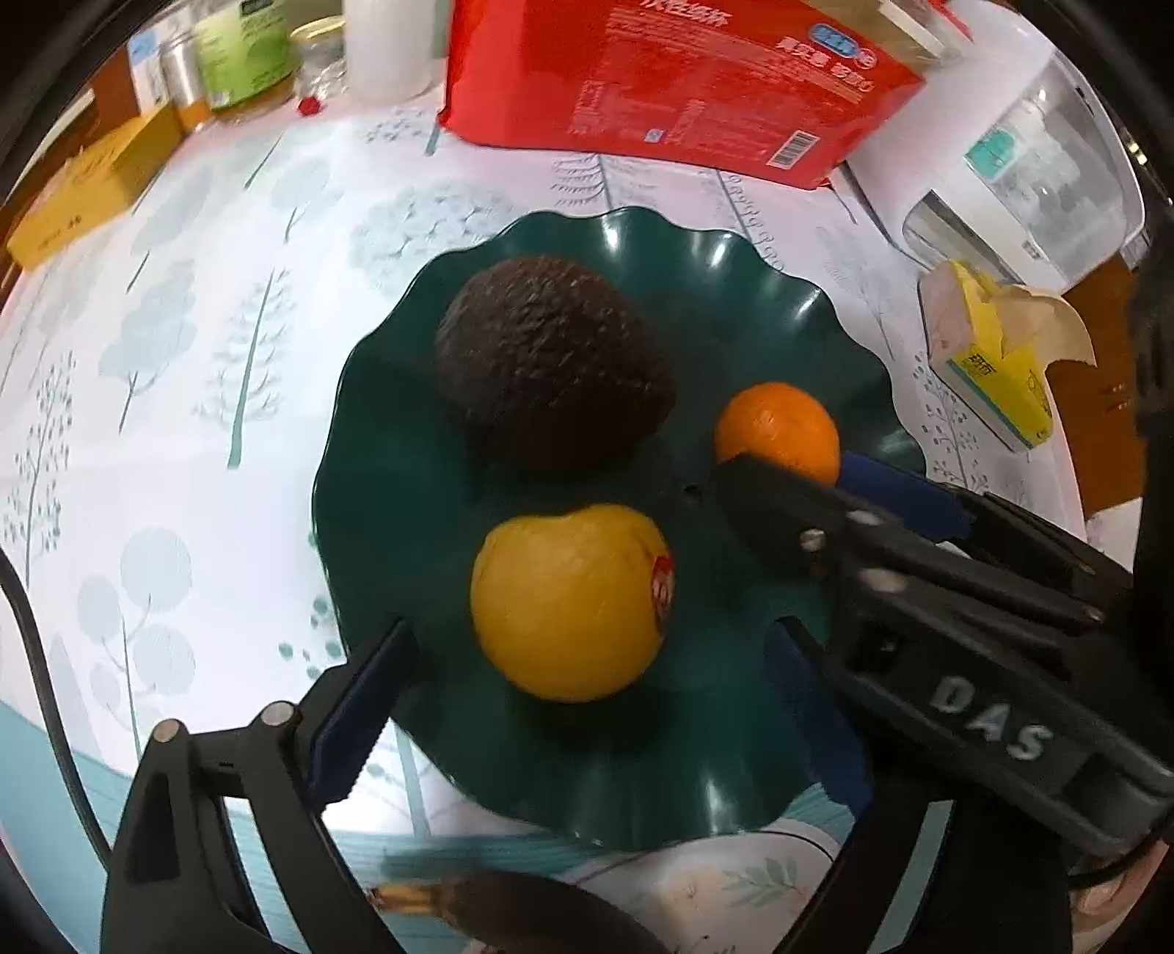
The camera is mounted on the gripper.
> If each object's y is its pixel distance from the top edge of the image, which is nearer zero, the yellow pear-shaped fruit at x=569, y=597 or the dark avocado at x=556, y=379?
the dark avocado
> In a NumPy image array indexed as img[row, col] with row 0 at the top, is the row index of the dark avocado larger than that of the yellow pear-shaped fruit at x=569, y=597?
no
